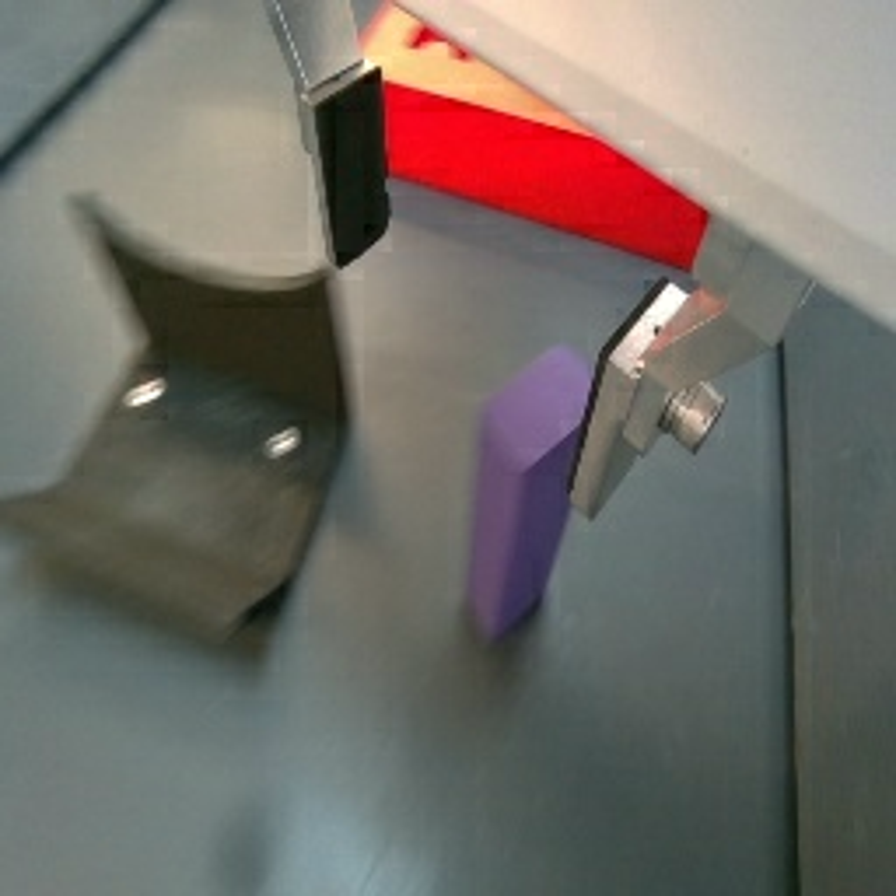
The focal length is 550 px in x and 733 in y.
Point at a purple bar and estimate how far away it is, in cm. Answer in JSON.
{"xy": [530, 428], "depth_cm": 15.2}
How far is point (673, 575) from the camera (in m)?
0.242
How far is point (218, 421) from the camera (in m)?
0.268
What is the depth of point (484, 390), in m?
0.286
